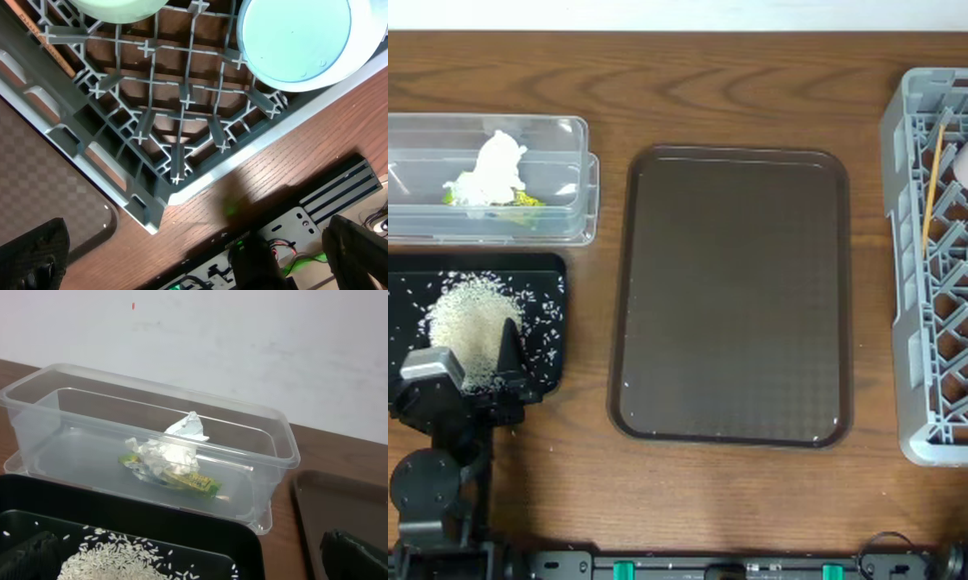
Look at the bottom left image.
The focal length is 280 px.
The sideways and vertical offset from the gripper's axis to the rice at (119, 575) is six centimetres left and fourteen centimetres down.
The forward distance from the fingertips along the approach axis to the rice at (119, 575) is ten centimetres.
